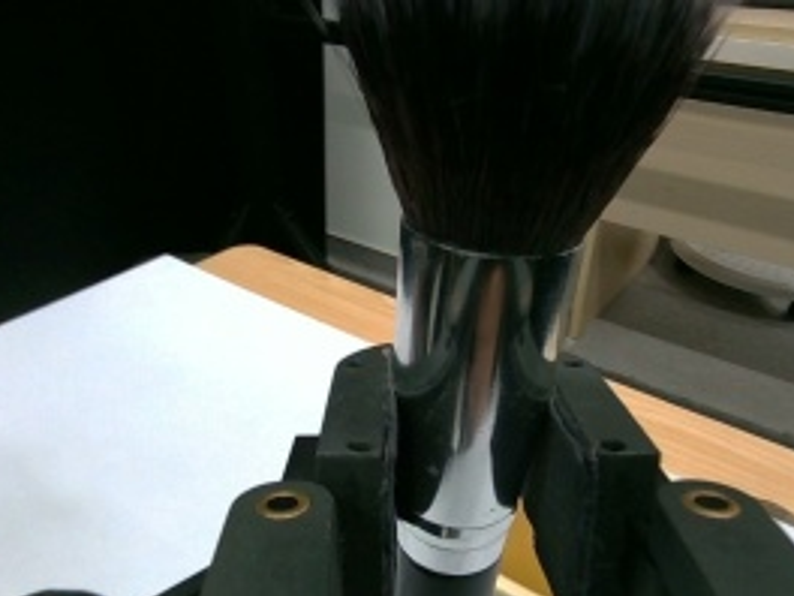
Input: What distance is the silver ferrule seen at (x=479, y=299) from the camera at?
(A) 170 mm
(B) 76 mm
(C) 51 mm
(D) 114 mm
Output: B
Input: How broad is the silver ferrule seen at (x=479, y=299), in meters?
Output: 0.020 m
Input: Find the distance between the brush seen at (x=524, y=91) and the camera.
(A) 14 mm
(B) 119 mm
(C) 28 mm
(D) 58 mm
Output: D
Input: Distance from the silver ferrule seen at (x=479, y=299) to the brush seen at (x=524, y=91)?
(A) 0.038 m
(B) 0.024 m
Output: B
